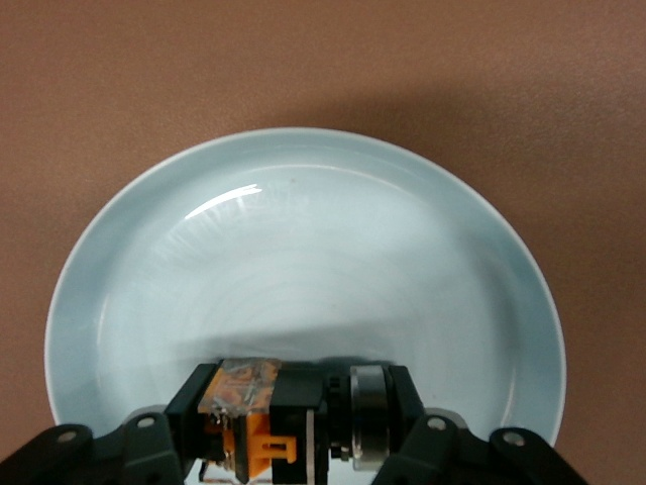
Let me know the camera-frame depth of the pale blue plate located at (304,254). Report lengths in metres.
About 0.143 m.

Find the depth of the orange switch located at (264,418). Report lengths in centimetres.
Its depth is about 12.2 cm.

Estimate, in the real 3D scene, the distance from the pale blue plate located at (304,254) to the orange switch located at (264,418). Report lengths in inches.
Approximately 2.2 in.

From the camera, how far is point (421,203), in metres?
0.132 m from the camera.

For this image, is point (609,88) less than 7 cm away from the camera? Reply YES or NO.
NO

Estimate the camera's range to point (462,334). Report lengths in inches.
Approximately 5.7 in.

